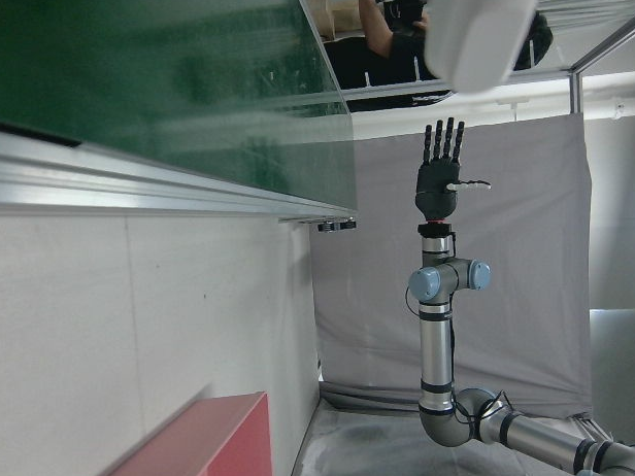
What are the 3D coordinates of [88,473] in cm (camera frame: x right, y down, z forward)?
(-22.0, 22.6, 45.5)

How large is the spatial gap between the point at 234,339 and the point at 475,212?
3.445 ft

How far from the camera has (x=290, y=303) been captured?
1355mm

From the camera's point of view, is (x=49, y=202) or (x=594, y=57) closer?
(x=49, y=202)

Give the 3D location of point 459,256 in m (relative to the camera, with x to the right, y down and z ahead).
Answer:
(0.491, 0.062, 1.642)

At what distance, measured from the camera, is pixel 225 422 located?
604 mm

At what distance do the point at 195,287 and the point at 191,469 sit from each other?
11.55 inches

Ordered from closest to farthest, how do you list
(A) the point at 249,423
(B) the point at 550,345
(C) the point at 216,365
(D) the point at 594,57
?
(A) the point at 249,423 → (C) the point at 216,365 → (D) the point at 594,57 → (B) the point at 550,345

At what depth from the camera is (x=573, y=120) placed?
1548 mm

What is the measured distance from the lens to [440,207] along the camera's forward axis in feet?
4.115

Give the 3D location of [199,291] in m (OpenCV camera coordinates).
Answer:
(-0.184, 0.083, 0.741)

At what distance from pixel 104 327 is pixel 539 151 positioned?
148.8 cm

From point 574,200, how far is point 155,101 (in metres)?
1.643

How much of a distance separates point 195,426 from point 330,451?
919 mm

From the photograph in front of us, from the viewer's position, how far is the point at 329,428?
5.024 ft

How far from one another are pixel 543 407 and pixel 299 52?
1527 mm

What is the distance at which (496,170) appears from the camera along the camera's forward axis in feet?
5.244

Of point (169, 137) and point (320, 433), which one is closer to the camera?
point (169, 137)

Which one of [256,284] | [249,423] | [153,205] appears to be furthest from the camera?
[256,284]

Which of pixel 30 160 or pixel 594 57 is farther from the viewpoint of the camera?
pixel 594 57

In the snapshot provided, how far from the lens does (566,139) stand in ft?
5.106

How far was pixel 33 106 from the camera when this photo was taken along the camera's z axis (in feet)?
0.440

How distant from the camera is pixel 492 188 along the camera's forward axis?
1.605m
